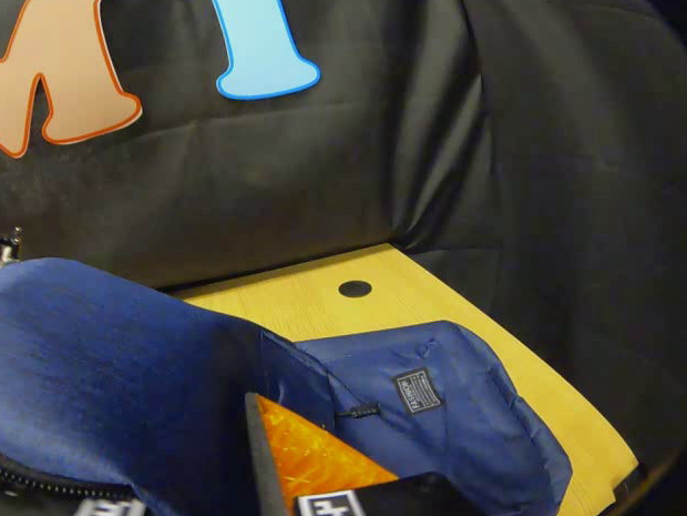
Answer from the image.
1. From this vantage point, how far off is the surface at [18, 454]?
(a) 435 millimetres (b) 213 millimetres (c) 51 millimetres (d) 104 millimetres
(c) 51 millimetres
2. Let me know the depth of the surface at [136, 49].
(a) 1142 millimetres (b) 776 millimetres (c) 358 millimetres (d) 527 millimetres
(c) 358 millimetres
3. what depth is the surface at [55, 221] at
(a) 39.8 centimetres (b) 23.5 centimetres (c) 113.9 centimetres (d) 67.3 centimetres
(a) 39.8 centimetres
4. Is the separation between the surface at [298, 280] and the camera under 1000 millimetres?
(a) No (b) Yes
(b) Yes
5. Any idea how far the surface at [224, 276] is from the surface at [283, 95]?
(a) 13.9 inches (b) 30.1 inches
(a) 13.9 inches
